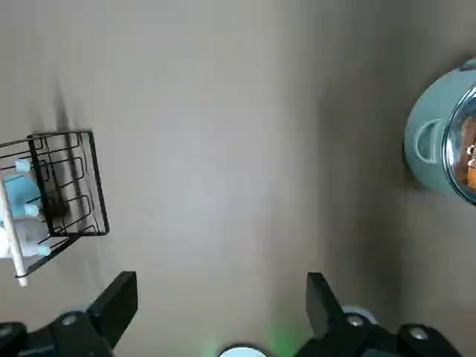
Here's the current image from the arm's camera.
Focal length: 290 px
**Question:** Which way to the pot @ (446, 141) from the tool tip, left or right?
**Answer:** Easy: right.

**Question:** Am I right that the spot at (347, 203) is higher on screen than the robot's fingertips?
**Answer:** Yes.

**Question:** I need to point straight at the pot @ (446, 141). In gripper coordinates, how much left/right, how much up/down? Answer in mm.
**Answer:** Shift 320 mm to the right and 77 mm up.

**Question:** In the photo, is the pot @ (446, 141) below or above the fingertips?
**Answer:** The pot @ (446, 141) appears above the fingertips in the photo.

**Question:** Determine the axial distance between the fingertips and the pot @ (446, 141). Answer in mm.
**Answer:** About 299 mm, forward only.

